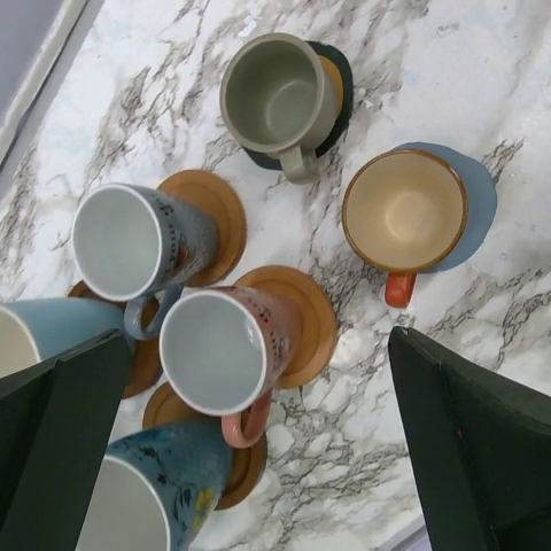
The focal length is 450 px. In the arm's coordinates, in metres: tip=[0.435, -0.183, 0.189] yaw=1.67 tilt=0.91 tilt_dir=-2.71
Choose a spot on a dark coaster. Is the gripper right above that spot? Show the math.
Dark coaster: at (330, 54)
Where the gripper would land: (364, 301)
Error right in the image ≈ -0.021 m
Error up in the image ≈ 0.166 m
Image right, in the arm's axes = (cos(yaw), sin(yaw)) = (cos(1.67), sin(1.67)) = (-0.099, 0.995)
Image up, in the arm's axes = (-sin(yaw), cos(yaw)) = (-0.995, -0.099)
Move = error right × image right + error up × image up = -0.021 × (-0.099, 0.995) + 0.166 × (-0.995, -0.099) = (-0.163, -0.037) m
New position = tip + move = (0.435, -0.183) + (-0.163, -0.037) = (0.272, -0.220) m
Distance to move = √((-0.163)² + (-0.037)²) = 0.167 m
Lined up (within 0.02 m)? 0.167 ≥ 0.02, so no
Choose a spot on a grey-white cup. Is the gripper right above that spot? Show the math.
Grey-white cup: at (279, 100)
Where the gripper would land: (364, 301)
Error right in the image ≈ -0.054 m
Error up in the image ≈ 0.136 m
Image right, in the arm's axes = (cos(yaw), sin(yaw)) = (cos(1.67), sin(1.67)) = (-0.099, 0.995)
Image up, in the arm's axes = (-sin(yaw), cos(yaw)) = (-0.995, -0.099)
Move = error right × image right + error up × image up = -0.054 × (-0.099, 0.995) + 0.136 × (-0.995, -0.099) = (-0.130, -0.067) m
New position = tip + move = (0.435, -0.183) + (-0.130, -0.067) = (0.305, -0.250) m
Distance to move = √((-0.130)² + (-0.067)²) = 0.146 m
Lined up (within 0.02 m)? 0.146 ≥ 0.02, so no
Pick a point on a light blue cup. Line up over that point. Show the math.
Light blue cup: at (4, 339)
Where the gripper would land: (364, 301)
Error right in the image ≈ -0.231 m
Error up in the image ≈ -0.026 m
Image right, in the arm's axes = (cos(yaw), sin(yaw)) = (cos(1.67), sin(1.67)) = (-0.099, 0.995)
Image up, in the arm's axes = (-sin(yaw), cos(yaw)) = (-0.995, -0.099)
Move = error right × image right + error up × image up = -0.231 × (-0.099, 0.995) + (-0.026) × (-0.995, -0.099) = (0.049, -0.227) m
New position = tip + move = (0.435, -0.183) + (0.049, -0.227) = (0.484, -0.410) m
Distance to move = √(0.049² + (-0.227)²) = 0.232 m
Already lined up (within 0.02 m)? 0.232 ≥ 0.02, so no
